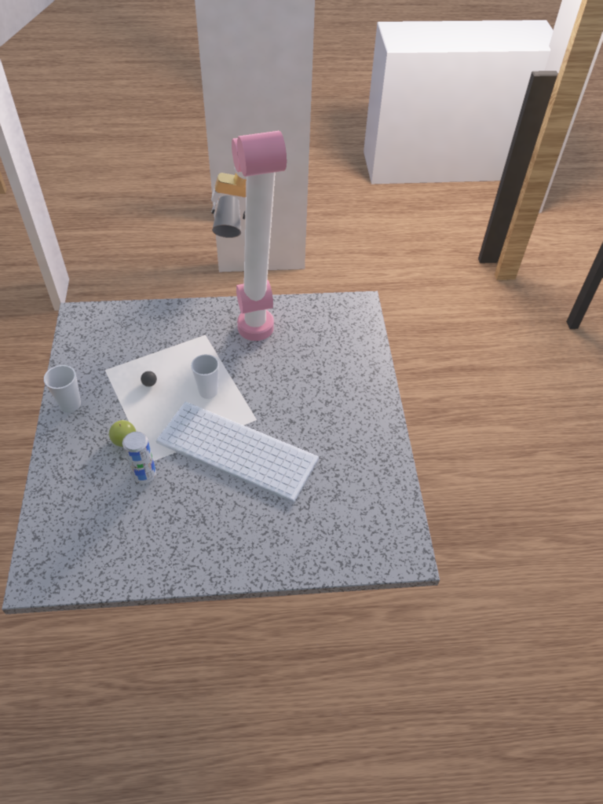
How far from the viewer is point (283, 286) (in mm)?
3155

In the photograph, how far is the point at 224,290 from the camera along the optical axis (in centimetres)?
312.9

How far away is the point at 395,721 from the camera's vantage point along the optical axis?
2.020 m

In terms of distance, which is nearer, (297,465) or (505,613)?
(297,465)

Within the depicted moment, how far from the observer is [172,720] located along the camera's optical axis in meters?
2.007

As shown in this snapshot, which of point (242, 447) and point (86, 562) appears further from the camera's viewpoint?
point (242, 447)

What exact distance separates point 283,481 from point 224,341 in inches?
18.54

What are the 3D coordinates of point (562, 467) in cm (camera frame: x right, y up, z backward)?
(97.0, -24.4, -258.2)

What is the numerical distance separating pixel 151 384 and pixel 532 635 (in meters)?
1.426

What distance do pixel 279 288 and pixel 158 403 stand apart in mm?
1554

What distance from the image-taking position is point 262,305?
1753 mm

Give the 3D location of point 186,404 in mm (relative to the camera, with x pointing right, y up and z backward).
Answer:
(-278, -7, -1677)

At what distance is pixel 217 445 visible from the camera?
63.21 inches

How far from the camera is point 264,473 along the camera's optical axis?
61.52 inches

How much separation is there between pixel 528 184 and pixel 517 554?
1480 mm

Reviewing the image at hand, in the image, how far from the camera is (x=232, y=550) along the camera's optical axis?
4.796 ft

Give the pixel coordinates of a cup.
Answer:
(67, 393)
